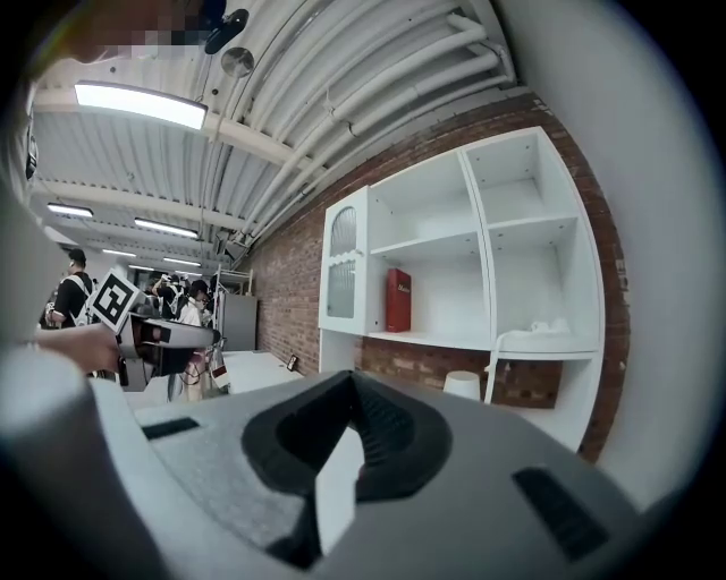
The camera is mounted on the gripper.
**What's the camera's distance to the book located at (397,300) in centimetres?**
66.3 cm.

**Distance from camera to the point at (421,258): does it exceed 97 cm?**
No.

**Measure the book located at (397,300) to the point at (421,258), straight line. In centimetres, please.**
21.0 cm.

